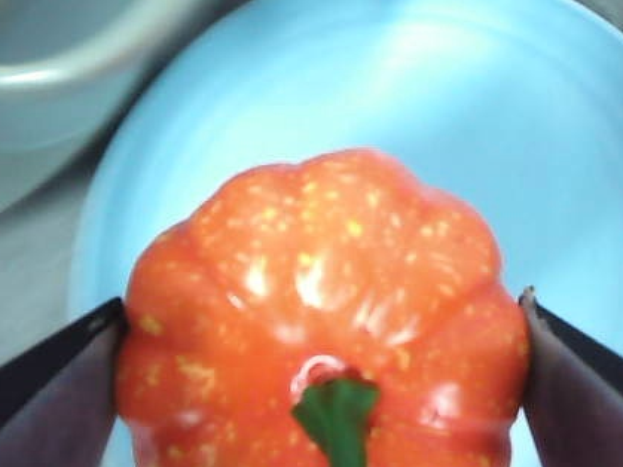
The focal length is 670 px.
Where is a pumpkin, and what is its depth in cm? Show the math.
Pixel: (323, 339)
Edge pixels: (125, 347), (527, 347)
Size in pixels = 527 - 125 = 402 px
True size ~ 6.8 cm
Distance from the camera = focal length * true size / size in pixels = 670 * 6.8 / 402 = 11.3 cm
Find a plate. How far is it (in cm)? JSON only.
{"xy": [547, 100], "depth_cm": 23.3}
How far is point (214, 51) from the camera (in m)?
0.217
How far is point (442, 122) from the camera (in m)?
0.236
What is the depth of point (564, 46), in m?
0.223
